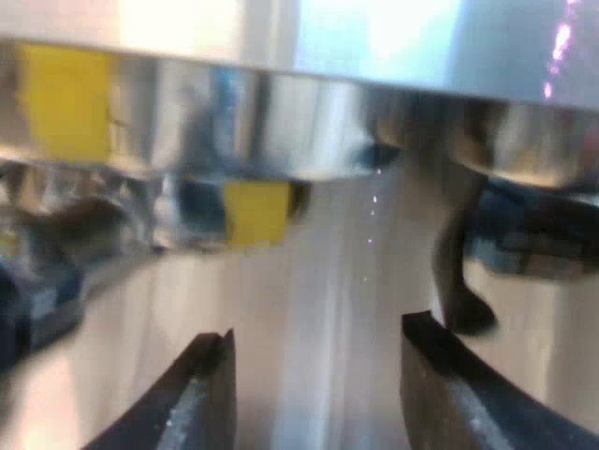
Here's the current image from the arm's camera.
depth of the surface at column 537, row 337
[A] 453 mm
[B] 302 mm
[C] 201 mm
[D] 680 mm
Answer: C
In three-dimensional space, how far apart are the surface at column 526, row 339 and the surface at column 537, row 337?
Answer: 4 mm
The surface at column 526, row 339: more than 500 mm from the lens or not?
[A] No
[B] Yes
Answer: A
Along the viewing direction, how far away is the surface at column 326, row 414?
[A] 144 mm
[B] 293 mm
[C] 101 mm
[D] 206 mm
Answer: D
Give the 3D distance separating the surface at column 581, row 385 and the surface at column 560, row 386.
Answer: 7 mm
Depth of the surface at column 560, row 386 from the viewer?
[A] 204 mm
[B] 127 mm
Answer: A
